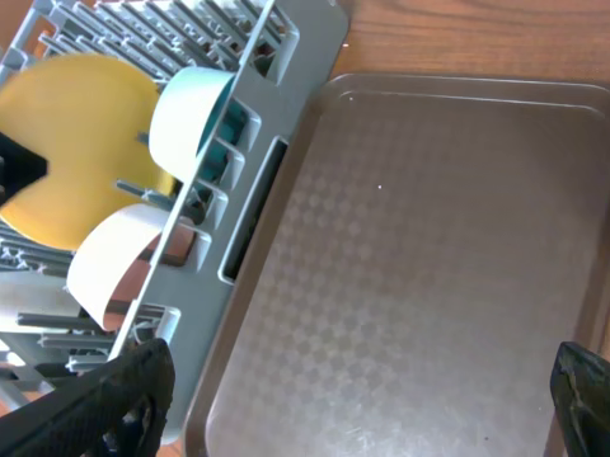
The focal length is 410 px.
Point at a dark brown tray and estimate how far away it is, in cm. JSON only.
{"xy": [432, 259], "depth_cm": 33.3}
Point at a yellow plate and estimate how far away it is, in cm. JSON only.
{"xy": [71, 108], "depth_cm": 33.8}
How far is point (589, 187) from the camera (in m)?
0.30
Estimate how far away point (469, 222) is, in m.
0.33
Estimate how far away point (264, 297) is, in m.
0.39
